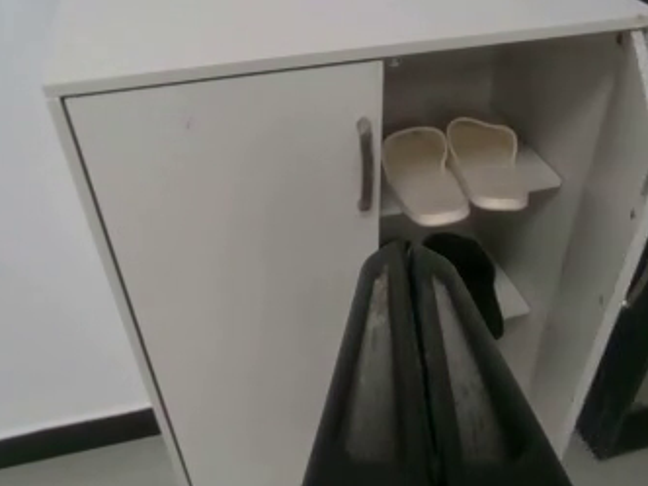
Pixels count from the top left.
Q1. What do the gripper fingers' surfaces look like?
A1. They have dark edges with greyish, scuffed-looking panels in the middle.

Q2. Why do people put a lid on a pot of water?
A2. A lid traps heat so the water boils faster.

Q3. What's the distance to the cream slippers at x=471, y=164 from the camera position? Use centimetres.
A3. 67.8 cm

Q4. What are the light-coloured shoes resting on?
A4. A shelf inside a cabinet

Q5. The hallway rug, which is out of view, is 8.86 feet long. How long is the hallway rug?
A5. 8.86 feet

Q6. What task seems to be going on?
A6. The gripper seems to be handling or putting away footwear in a shoe cabinet.

